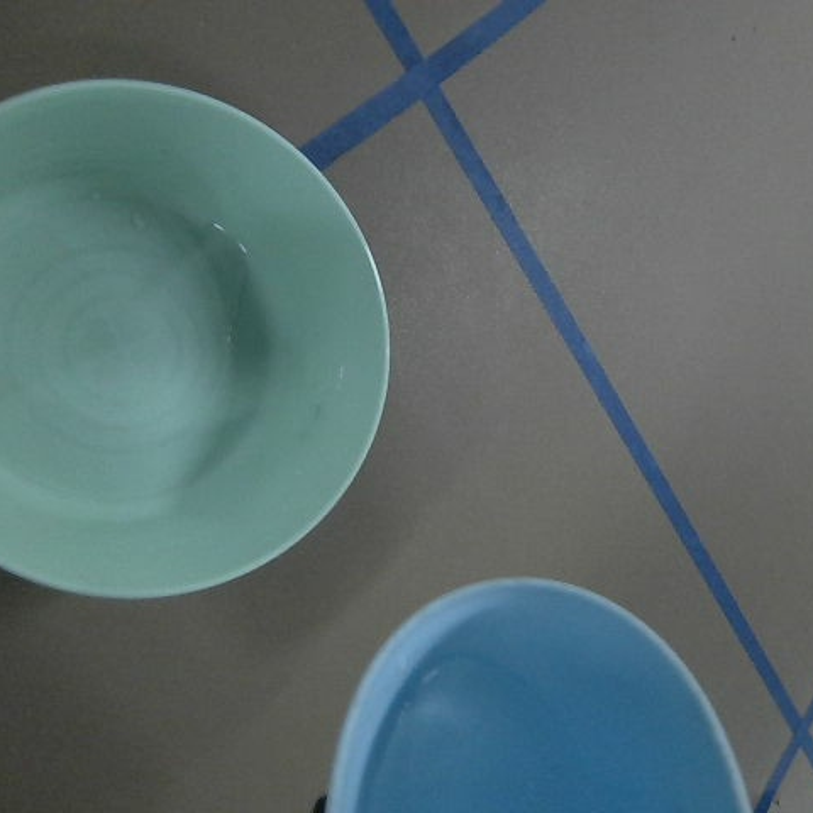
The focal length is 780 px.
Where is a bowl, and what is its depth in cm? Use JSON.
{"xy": [153, 320], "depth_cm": 22.1}
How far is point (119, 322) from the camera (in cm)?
21.6
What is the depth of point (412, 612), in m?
0.278
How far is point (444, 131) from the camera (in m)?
0.285
